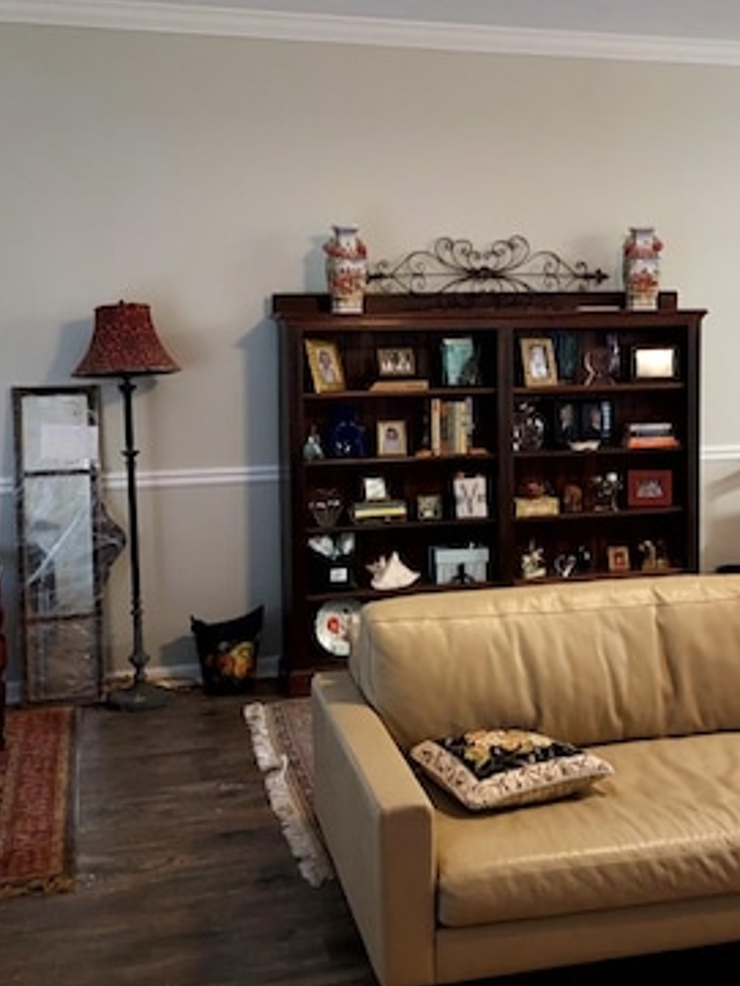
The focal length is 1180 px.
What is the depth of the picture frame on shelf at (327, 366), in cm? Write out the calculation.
Opposite edges: (319, 339), (330, 393)
Actual size ≈ 22.4 cm
Size in the image = √((330 − 319)² + (393 − 339)²) = 55 px
Distance = focal length × actual size / size in the image = 1180 × 22.4 / 55 = 480.6 cm
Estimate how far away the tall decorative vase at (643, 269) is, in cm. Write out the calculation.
Opposite edges: (644, 227), (639, 311)
Actual size ≈ 35.9 cm
Size in the image = √((644 − 639)² + (311 − 227)²) = 84 px
Distance = focal length × actual size / size in the image = 1180 × 35.9 / 84 = 504.3 cm
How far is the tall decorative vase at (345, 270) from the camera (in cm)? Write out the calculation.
Opposite edges: (343, 226), (350, 315)
Actual size ≈ 35.7 cm
Size in the image = √((350 − 343)² + (315 − 226)²) = 89 px
Distance = focal length × actual size / size in the image = 1180 × 35.7 / 89 = 473.3 cm
